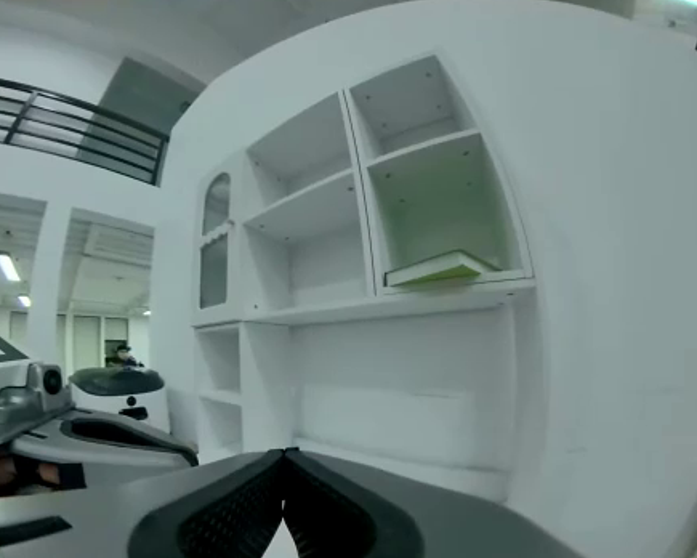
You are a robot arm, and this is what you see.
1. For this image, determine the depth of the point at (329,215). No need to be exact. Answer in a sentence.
By my estimate, the point at (329,215) is 75 cm from the camera.
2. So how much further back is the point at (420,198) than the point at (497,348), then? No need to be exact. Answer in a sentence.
The point at (420,198) sits deeper in the scene than the point at (497,348), by 11 cm.
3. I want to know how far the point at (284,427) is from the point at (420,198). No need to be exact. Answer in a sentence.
The distance from the point at (284,427) to the point at (420,198) is 84 cm.
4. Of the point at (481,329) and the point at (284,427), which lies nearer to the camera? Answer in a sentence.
Checking the point at (481,329) against the point at (284,427), the one with less depth is the point at (481,329).
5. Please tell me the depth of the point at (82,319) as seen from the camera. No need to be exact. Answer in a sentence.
The picture puts the point at (82,319) at a depth of 314 cm.
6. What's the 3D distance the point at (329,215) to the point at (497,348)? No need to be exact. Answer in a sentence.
distance from the point at (329,215) to the point at (497,348) is roughly 59 cm
